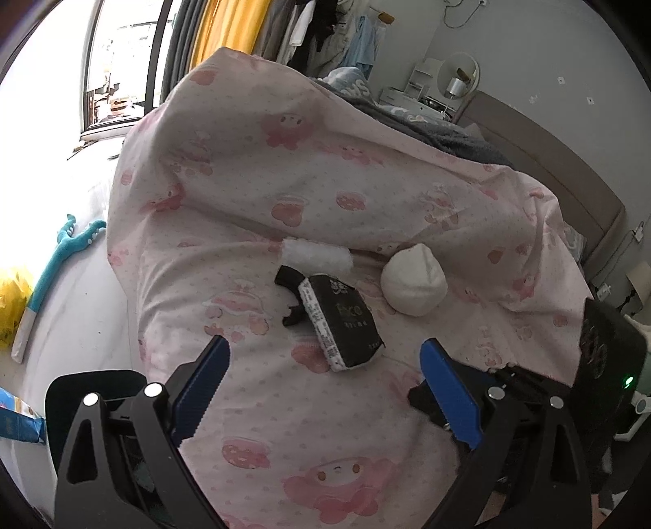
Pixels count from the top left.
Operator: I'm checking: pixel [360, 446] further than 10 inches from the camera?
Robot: no
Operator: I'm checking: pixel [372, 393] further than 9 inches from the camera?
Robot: no
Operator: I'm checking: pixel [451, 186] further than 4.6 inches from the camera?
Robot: yes
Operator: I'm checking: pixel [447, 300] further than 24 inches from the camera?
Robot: no
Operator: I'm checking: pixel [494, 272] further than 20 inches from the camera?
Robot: no
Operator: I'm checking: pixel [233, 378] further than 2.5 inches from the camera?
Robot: yes
